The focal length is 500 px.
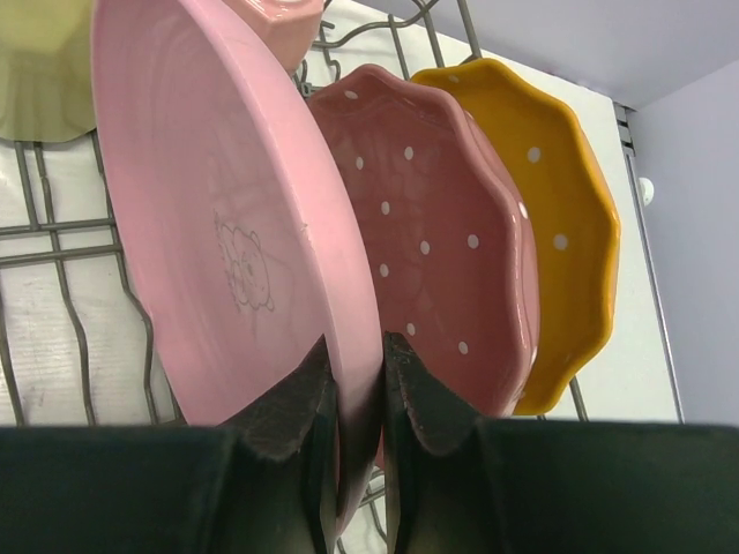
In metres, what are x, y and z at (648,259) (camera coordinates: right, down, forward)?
(0.342, -0.022, 0.609)

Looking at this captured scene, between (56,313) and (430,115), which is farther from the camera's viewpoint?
(56,313)

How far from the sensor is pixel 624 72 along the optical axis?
576 millimetres

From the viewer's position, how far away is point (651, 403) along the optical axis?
0.527 meters

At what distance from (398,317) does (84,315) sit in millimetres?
167

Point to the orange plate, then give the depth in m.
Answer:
(567,208), 0.222 m

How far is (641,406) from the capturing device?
1.691 feet

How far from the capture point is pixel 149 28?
0.167 meters

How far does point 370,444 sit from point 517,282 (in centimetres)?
8.4

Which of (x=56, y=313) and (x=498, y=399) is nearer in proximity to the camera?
(x=498, y=399)

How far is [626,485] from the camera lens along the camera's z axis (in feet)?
0.102

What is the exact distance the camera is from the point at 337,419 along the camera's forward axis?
3.93 inches

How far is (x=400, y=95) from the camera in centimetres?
19.7

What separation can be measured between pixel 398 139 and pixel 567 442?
190 millimetres

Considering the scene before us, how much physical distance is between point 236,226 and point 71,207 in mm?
142

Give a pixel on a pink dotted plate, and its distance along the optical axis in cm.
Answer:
[440, 254], 20.5 cm

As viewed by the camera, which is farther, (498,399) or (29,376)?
(29,376)

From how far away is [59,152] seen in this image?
0.897ft

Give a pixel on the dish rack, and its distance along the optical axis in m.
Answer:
[1, 237], 0.251 m

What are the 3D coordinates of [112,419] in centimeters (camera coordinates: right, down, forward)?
(-13.4, 7.5, 26.1)
